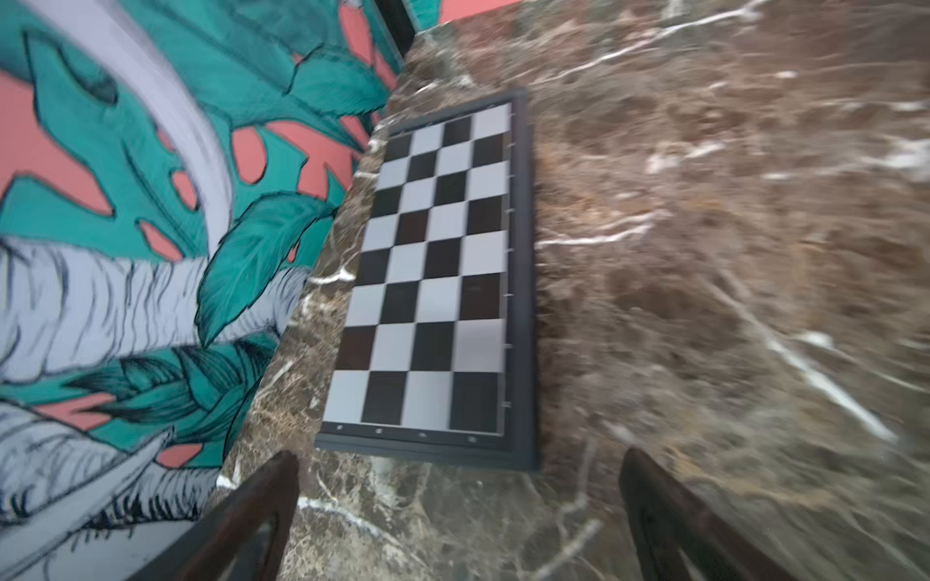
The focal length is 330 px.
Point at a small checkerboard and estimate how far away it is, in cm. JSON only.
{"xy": [424, 359], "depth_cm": 18.8}
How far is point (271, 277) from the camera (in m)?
0.328
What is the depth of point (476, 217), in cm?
21.9
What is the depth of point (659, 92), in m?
0.253
